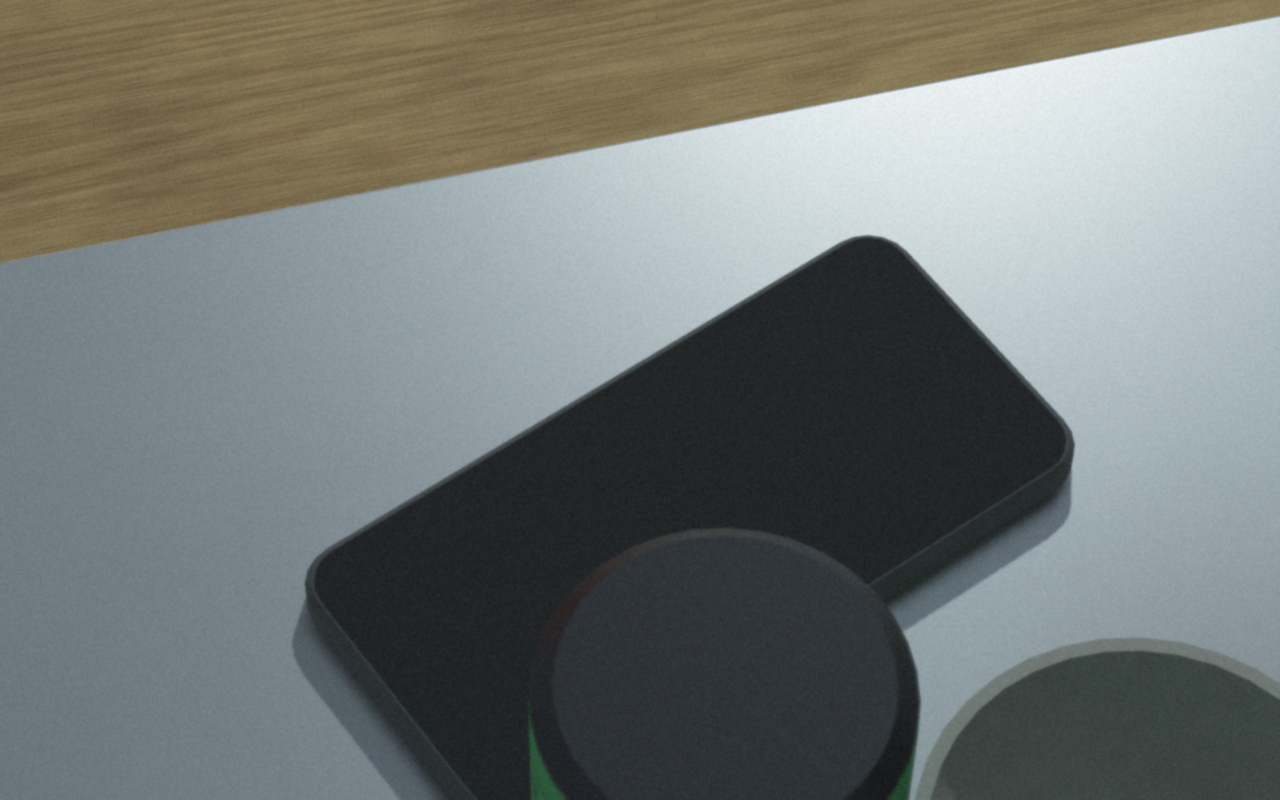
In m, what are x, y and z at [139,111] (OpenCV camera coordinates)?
(-0.211, -0.122, 1.669)

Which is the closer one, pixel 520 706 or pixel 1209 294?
pixel 520 706

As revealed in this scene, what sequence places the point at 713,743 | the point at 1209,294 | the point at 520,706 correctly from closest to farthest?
the point at 713,743 < the point at 520,706 < the point at 1209,294

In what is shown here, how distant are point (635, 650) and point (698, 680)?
1.2 centimetres

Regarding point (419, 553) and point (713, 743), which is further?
point (419, 553)

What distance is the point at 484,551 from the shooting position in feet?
2.656

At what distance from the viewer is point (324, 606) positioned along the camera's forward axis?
80.2cm

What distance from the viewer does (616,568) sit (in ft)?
2.215

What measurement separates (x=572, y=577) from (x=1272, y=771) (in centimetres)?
14.6

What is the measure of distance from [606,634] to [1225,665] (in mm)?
166

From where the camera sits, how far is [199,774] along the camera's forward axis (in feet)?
2.592

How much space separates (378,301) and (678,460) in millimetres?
79

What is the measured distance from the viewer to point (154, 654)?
0.805 metres

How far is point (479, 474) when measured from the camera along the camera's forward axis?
820 millimetres

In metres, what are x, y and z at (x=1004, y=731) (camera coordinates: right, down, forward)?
(0.072, 0.065, 0.781)

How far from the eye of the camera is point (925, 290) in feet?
2.776

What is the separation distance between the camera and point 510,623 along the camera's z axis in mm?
800
